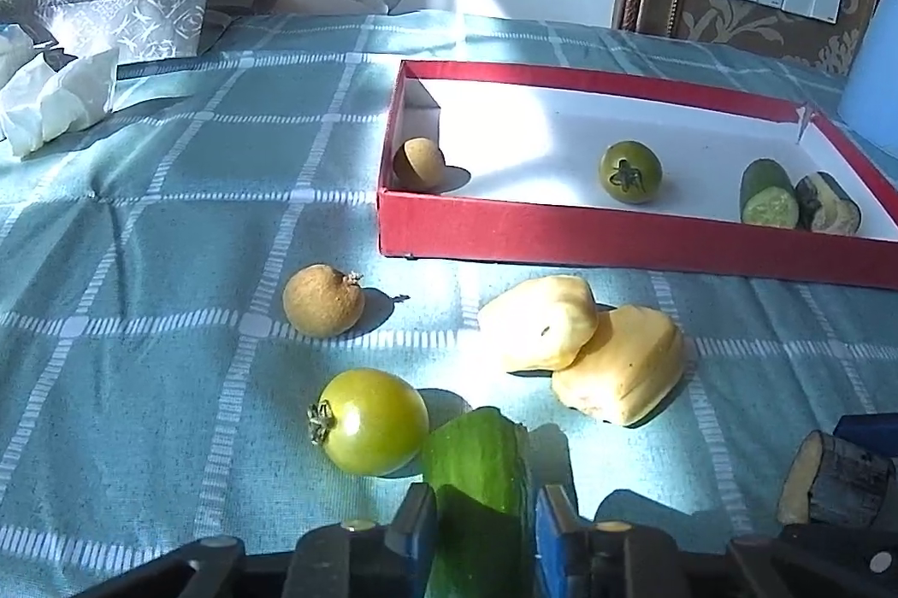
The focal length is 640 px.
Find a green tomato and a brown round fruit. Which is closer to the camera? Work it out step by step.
Green tomato: at (630, 171), depth ≈ 31.7 cm
Brown round fruit: at (324, 301), depth ≈ 23.4 cm
Comparison: 23.4 < 31.7
Answer: brown round fruit
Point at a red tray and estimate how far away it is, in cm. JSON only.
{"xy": [647, 245], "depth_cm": 28.6}
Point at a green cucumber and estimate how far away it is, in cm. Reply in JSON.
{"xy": [481, 510], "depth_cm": 13.9}
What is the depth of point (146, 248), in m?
0.276
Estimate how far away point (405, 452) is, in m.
0.196
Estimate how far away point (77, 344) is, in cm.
22.9
